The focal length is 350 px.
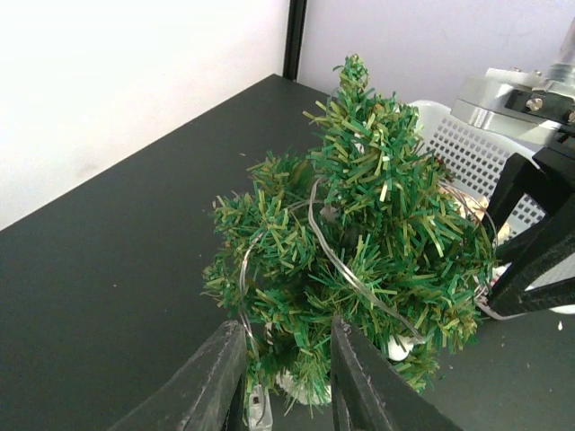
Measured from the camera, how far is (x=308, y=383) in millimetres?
207

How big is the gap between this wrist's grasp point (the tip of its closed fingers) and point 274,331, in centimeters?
12.4

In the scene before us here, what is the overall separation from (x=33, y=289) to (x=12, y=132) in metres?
0.190

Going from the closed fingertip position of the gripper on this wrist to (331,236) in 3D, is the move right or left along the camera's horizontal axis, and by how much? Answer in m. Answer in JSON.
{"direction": "right", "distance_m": 0.024}

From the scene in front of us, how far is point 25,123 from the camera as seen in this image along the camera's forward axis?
42.8cm

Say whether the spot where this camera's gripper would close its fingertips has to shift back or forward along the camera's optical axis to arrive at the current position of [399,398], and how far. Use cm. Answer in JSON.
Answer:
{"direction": "back", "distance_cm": 3.9}

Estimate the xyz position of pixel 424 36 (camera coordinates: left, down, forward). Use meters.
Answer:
(-0.274, -0.365, 0.703)

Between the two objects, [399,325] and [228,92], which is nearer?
[399,325]

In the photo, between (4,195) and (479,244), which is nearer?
(479,244)

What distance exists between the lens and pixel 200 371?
0.065m

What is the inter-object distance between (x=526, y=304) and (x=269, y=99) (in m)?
0.674

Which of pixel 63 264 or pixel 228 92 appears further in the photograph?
pixel 228 92

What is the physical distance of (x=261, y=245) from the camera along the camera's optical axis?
0.192 metres

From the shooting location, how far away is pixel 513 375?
39.4 centimetres

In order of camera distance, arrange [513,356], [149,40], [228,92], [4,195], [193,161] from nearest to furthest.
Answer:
[513,356], [4,195], [149,40], [193,161], [228,92]

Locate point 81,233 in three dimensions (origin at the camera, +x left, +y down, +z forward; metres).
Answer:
(0.278, 0.020, 0.470)

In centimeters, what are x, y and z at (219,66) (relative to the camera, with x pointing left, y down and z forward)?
(13.3, -29.2, 67.9)

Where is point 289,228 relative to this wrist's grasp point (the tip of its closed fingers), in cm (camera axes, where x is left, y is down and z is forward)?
(0.0, -2.7, 10.2)

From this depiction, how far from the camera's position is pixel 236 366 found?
6.9 cm

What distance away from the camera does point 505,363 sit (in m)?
0.403

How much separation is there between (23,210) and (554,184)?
58.3 cm

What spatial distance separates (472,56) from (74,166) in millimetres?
732

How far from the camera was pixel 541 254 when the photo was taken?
174 millimetres

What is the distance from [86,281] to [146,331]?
10.6cm

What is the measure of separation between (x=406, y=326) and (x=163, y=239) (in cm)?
37.9

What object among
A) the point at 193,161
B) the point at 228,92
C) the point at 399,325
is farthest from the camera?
the point at 228,92

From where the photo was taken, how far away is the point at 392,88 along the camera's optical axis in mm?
799
